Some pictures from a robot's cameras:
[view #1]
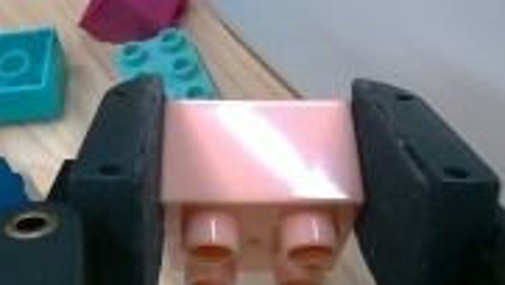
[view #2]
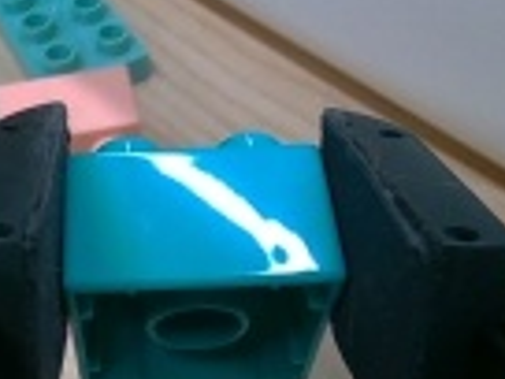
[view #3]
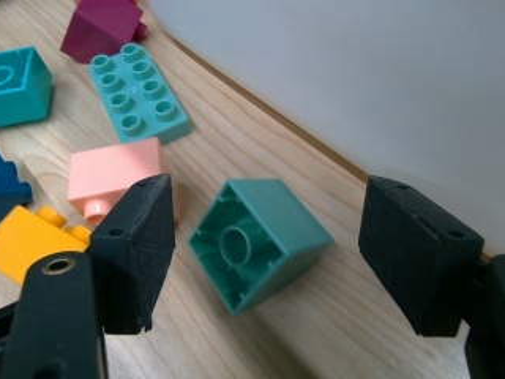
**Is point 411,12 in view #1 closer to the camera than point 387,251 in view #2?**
no

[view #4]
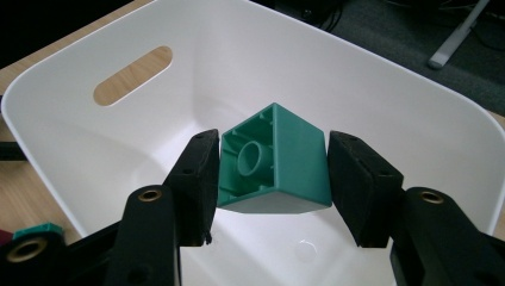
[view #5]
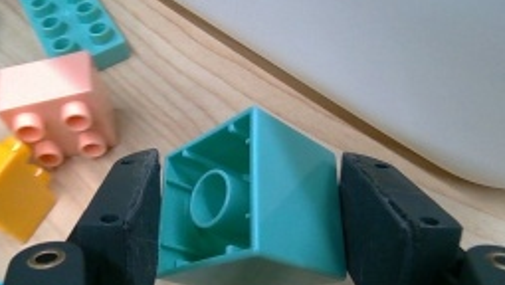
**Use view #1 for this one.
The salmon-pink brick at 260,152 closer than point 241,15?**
yes

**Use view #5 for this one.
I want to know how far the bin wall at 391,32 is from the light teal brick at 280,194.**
about 0.056 m

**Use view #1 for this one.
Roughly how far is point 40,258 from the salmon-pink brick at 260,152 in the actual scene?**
about 0.044 m

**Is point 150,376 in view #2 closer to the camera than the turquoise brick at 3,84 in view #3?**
yes

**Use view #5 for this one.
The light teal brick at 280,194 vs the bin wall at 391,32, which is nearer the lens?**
the light teal brick

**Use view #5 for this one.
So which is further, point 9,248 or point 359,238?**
point 9,248

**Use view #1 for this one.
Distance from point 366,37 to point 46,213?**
about 0.114 m

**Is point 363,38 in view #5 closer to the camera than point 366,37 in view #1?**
yes

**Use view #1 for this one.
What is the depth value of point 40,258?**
about 0.065 m

